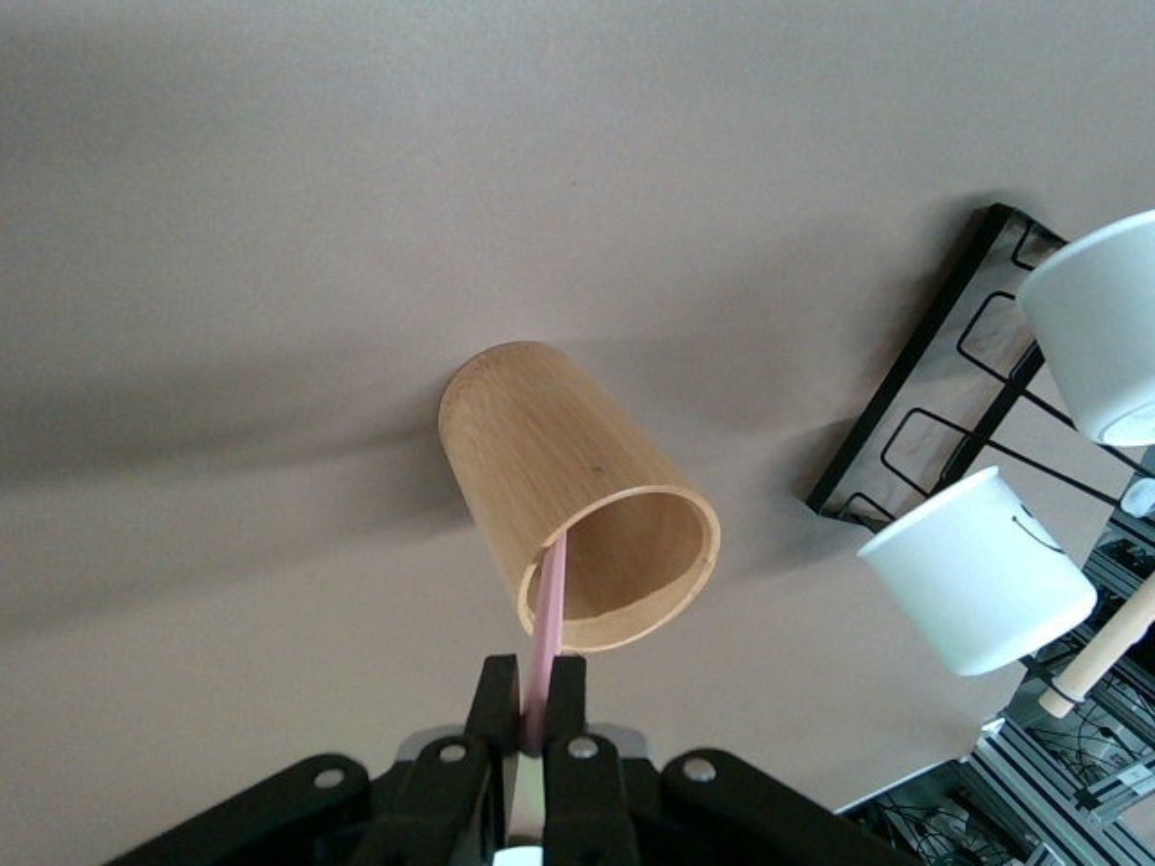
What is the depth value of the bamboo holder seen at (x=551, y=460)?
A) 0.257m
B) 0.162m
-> A
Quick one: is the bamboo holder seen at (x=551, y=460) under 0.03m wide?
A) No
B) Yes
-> A
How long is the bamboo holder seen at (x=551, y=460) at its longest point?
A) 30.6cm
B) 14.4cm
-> B
